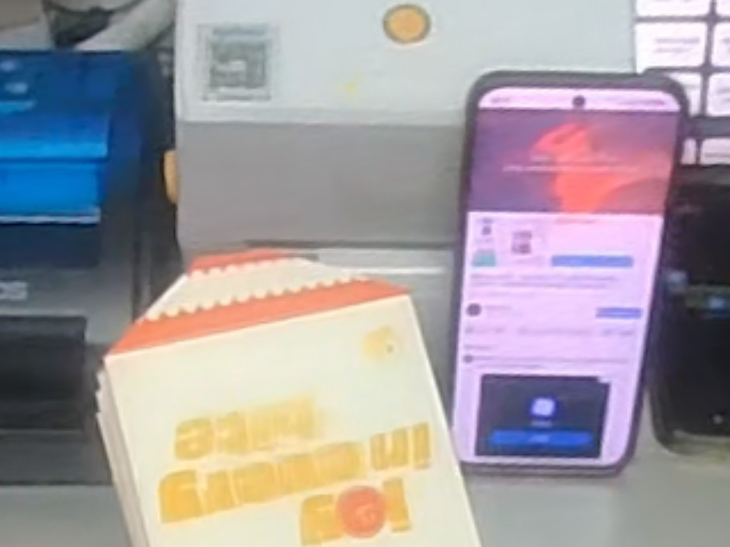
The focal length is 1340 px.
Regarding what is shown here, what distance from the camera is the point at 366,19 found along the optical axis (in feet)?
1.653

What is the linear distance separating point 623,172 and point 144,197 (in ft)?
0.606

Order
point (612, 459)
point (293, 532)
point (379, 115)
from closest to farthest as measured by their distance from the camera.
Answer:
point (293, 532)
point (379, 115)
point (612, 459)

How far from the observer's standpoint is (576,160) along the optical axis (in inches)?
19.01

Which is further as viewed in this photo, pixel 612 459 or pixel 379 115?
pixel 612 459

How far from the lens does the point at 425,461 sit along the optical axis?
448 mm

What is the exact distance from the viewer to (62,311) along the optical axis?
0.511 metres

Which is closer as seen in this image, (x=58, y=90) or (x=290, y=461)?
(x=290, y=461)

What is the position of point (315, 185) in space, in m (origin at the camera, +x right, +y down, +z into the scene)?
(-0.019, -0.033, 0.508)

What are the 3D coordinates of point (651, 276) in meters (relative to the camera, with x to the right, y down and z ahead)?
(0.106, 0.002, 0.503)

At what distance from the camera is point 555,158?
48.2 cm

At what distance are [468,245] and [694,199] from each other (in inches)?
7.91

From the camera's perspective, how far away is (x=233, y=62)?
0.493 metres

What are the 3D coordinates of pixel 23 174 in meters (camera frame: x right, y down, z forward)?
(-0.139, -0.040, 0.551)

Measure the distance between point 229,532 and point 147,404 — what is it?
0.162 feet

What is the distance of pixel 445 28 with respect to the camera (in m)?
0.502

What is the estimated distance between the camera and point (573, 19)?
1.655 feet

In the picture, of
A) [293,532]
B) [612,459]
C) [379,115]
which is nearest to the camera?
[293,532]

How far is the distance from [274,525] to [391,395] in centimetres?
5.9

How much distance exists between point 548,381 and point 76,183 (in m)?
0.207

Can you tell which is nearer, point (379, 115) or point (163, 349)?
point (163, 349)

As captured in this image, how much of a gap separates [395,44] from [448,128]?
4.0 centimetres

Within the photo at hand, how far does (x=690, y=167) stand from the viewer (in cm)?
67.2
